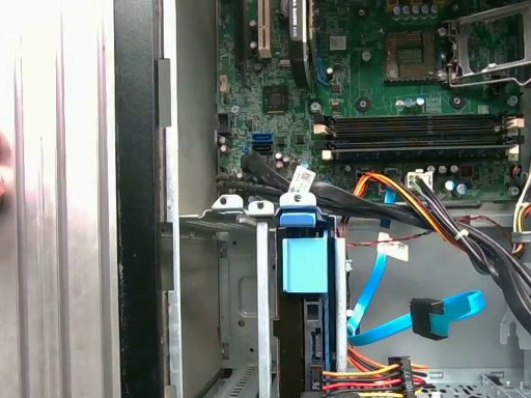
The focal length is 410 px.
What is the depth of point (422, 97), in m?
0.328
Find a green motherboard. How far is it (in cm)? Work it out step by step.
Position in the image: (378, 49)
Edge pixels: (218, 101), (519, 101)
Apparent span = 519 - 218 = 301 px
True span ≈ 24.2 cm
Depth = focal length × true span / apparent span = 410 × 24.2 / 301 = 33.0 cm
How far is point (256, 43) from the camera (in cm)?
33.1
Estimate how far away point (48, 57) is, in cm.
37.3
